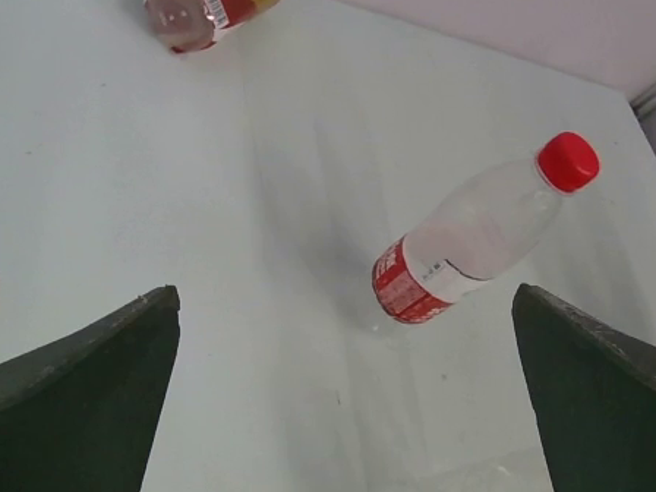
- If the bottle at (495, 217) were pushed a little toward the left edge of the frame, would it get farther from the centre?
- No
- If a lidar swept both from the same distance, which of the bottle at (495, 217) or the bright red cap at (567, 158) would it hit with more beams?
- The bottle
